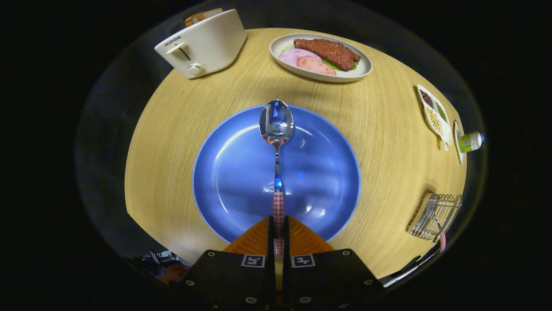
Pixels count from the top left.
Question: Report the depth value at the blue plate at (233, 182).
Answer: 176 mm.

Question: Distance between point (367, 236) and point (279, 185) please
Answer: Around 166 mm, point to point.

Question: Compute the depth of the spoon at (276, 142) in camera coordinates.
Answer: 155 mm from the camera.

